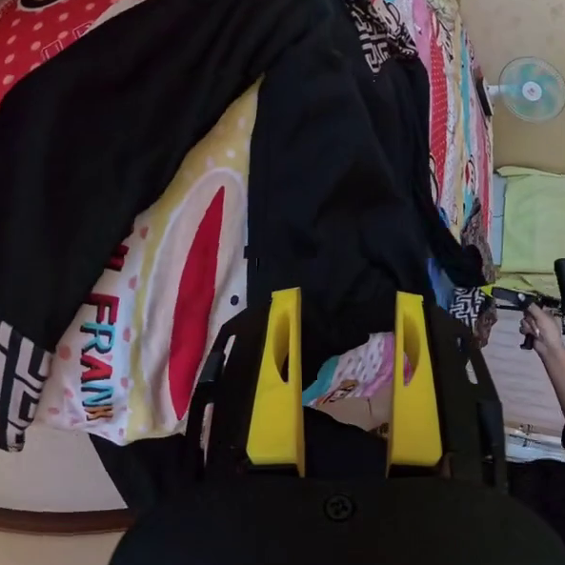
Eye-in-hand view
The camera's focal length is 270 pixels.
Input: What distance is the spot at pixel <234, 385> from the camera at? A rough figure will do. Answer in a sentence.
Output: The distance between the lens and the spot at pixel <234, 385> is 3 inches.
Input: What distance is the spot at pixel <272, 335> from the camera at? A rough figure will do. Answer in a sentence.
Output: The distance between the lens and the spot at pixel <272, 335> is 4 inches.
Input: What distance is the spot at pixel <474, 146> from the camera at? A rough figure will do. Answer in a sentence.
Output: The distance between the lens and the spot at pixel <474, 146> is 27 inches.
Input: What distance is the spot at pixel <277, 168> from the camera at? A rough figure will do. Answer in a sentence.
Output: The distance between the lens and the spot at pixel <277, 168> is 7 inches.
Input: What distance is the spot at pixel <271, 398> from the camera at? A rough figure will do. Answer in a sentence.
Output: The distance between the lens and the spot at pixel <271, 398> is 3 inches.
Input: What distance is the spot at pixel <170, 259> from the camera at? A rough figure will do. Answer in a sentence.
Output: The distance between the lens and the spot at pixel <170, 259> is 6 inches.
